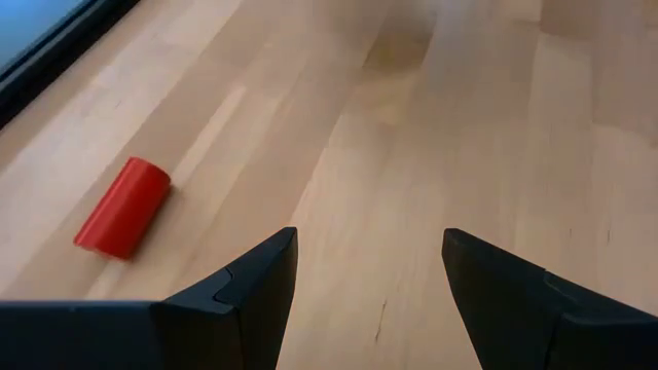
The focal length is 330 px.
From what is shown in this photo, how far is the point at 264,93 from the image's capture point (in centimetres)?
27.1

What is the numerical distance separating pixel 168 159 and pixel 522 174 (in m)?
0.25

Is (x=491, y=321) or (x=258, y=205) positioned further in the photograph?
(x=258, y=205)

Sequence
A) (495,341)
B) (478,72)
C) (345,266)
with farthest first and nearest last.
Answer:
(478,72) > (345,266) > (495,341)

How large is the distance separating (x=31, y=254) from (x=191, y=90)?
0.16 metres

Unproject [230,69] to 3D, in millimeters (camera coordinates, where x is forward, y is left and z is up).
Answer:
(284, 87, 102)

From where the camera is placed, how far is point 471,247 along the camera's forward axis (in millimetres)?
89

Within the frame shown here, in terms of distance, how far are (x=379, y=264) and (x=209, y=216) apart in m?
0.11

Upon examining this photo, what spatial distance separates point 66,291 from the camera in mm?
195

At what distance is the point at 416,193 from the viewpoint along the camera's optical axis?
226mm

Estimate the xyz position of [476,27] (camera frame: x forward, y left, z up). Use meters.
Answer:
(0.311, -0.136, 0.152)

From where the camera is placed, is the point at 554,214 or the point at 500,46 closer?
the point at 554,214

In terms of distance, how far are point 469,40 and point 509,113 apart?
0.09 meters

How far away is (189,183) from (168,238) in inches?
1.61

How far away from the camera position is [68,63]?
283 millimetres

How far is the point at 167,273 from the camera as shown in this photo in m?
0.20

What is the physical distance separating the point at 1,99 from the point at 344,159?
262 millimetres

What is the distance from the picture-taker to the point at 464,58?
29.1 centimetres

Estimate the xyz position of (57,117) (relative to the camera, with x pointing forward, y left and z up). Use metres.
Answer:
(0.258, 0.215, 0.056)

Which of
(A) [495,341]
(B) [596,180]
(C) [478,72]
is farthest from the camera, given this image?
(C) [478,72]

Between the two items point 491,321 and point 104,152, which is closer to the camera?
point 491,321

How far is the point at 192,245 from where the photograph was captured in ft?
0.69

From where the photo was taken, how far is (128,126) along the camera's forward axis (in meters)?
0.25
